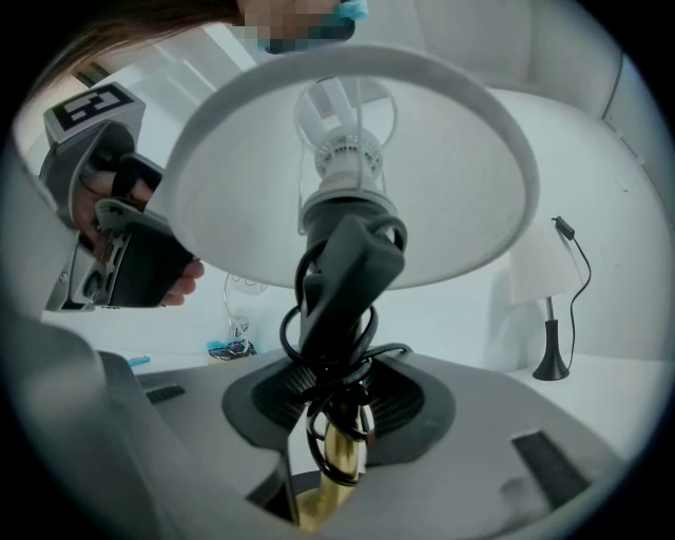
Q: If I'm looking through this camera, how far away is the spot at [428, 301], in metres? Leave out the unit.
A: 0.441
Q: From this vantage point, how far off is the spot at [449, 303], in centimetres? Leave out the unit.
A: 41.3
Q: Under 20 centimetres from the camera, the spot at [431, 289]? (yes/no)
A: no
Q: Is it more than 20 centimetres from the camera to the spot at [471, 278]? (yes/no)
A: yes
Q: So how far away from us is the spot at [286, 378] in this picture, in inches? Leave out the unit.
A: 2.6
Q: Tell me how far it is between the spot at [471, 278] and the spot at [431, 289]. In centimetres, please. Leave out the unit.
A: 13.2
